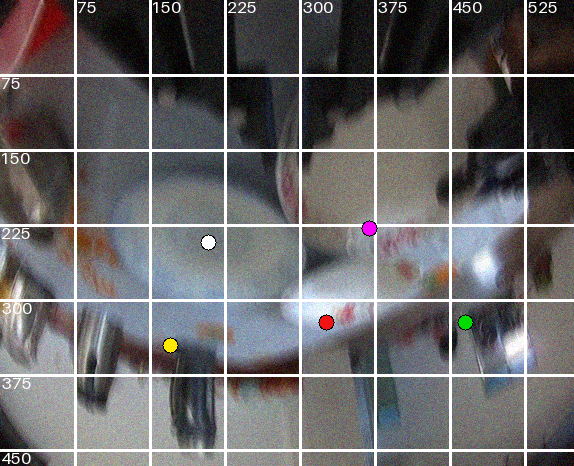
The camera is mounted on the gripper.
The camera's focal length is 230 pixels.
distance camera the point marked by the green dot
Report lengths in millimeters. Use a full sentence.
In this image, the depth of the point marked by the green dot is roughly 3549 mm.
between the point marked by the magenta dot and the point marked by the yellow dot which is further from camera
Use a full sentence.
For the point marked by the magenta dot versus the point marked by the yellow dot, the deeper object is the point marked by the yellow dot.
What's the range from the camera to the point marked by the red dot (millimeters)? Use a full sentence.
The point marked by the red dot is at a depth of 324 mm.
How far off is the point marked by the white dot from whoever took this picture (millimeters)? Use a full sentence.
The distance between the lens and the point marked by the white dot is 206 mm.
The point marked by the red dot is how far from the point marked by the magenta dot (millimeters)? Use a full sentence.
The point marked by the red dot lies at a distance from the point marked by the magenta dot of about 195 mm.
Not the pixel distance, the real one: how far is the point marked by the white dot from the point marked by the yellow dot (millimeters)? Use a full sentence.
A straight line from the point marked by the white dot to the point marked by the yellow dot would be 574 mm long.
